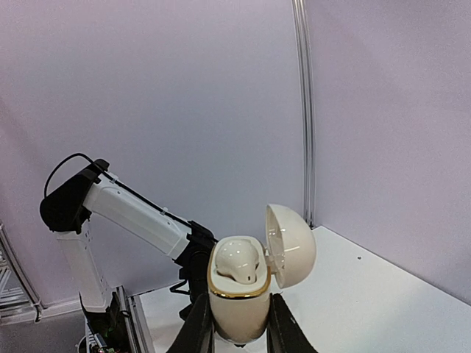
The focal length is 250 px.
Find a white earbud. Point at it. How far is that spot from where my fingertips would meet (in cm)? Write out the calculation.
Where the fingertips would meet: at (239, 305), depth ≈ 9.3 cm
White earbud: at (236, 260), depth ≈ 7.9 cm
Forward = object depth − fingertip depth = 7.9 − 9.3 = -1.4 cm
Right of the fingertips ≈ -0.1 cm
Down from the fingertips ≈ -2.5 cm
Straight-line distance = √(forward² + right² + down²) = √((-1.4)² + (-0.1)² + (-2.5)²) = 2.9 cm
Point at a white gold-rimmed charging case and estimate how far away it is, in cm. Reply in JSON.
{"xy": [239, 305], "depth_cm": 7.3}
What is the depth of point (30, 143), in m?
0.48
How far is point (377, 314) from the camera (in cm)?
48.6
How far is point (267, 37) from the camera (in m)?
0.71
